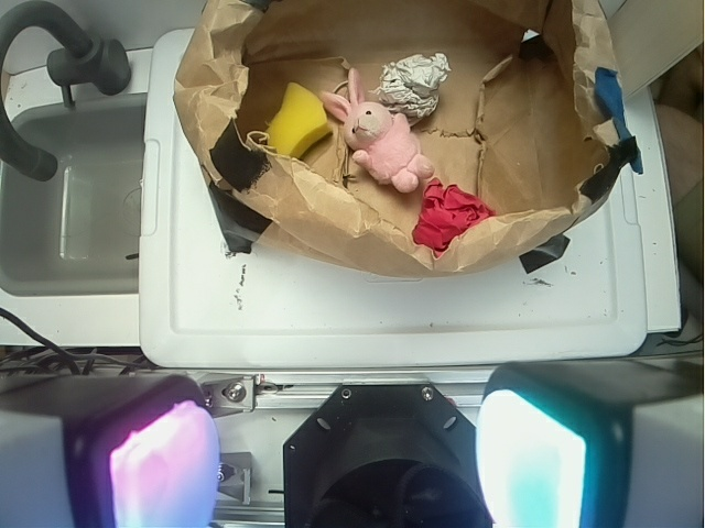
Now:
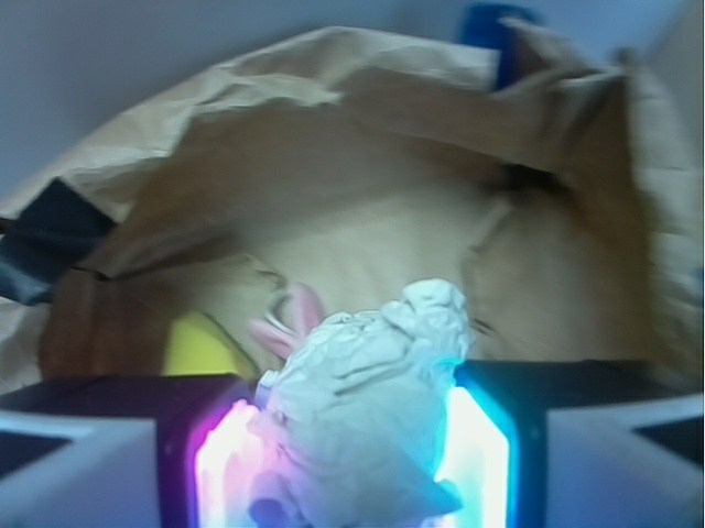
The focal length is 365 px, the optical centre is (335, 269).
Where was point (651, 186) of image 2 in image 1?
[574, 22]
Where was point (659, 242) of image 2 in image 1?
[574, 52]
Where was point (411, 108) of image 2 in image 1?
out of view
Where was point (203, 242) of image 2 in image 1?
[308, 51]
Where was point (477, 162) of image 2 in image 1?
[501, 36]
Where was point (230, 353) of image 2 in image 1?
[321, 107]
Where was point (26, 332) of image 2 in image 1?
[246, 27]
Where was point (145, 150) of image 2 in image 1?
out of view
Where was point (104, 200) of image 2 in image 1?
out of view
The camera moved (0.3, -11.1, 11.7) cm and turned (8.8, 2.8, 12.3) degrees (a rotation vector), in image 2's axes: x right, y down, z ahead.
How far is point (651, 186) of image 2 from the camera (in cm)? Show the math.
Same point in image 1: (574, 22)
Lens distortion: too large to triangulate
Estimated depth ≈ 10.0 cm
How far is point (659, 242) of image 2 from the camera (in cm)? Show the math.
Same point in image 1: (574, 52)
Lens distortion: too large to triangulate
Estimated depth ≈ 10.2 cm
